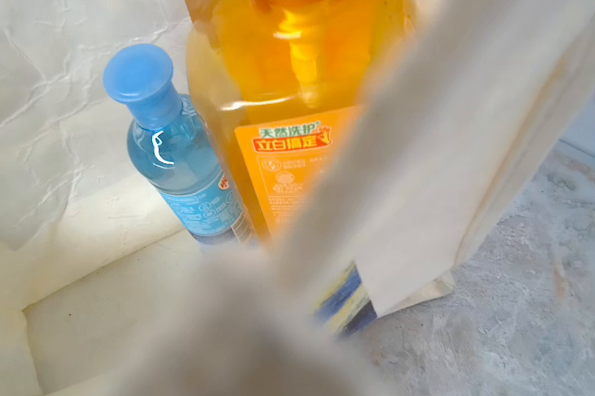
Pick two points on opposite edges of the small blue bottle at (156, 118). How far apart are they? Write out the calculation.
Actual size: about 12.6 cm
Edges: (124, 48), (214, 243)
Size in the image = sqrt((214 - 124)^2 + (243 - 48)^2) = 215 px
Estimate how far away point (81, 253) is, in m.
0.31
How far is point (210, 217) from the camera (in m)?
0.24
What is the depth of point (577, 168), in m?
0.31
